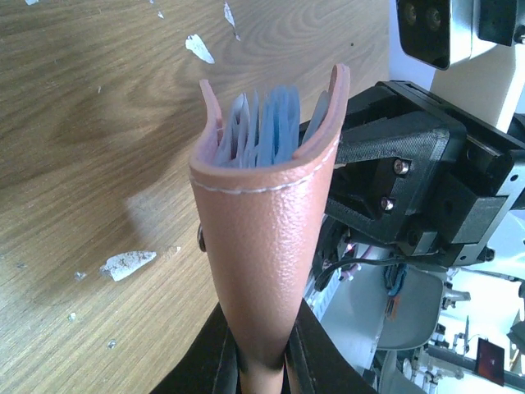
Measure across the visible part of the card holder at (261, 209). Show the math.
Physical span ≈ 2.0 cm
Opposite edges: (200, 215), (318, 232)
Span in pixels = √((318 − 200)² + (232 − 215)²) = 119 px
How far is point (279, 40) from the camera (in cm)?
23.8
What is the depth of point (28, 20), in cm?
10.7
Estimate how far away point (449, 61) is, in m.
0.13
